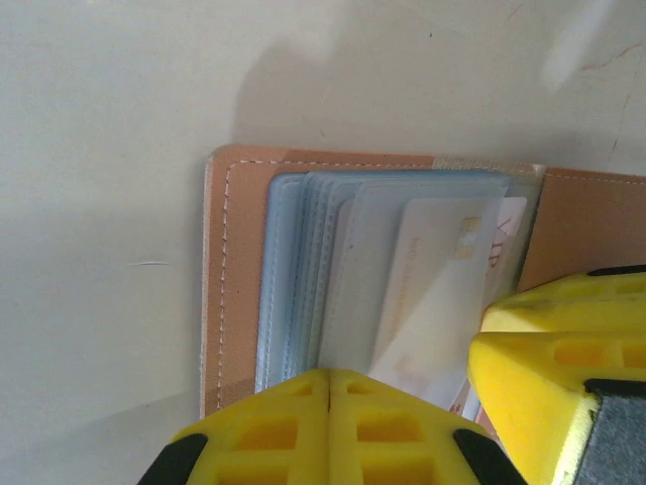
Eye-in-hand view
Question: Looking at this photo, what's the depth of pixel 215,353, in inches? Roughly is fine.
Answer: 3 in.

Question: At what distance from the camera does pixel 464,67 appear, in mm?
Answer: 102 mm.

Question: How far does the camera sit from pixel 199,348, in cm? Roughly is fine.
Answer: 9 cm.

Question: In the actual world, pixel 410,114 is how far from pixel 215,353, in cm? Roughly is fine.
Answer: 7 cm.

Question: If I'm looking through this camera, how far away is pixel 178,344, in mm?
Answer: 86 mm.

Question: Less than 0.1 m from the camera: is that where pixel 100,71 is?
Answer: Yep.

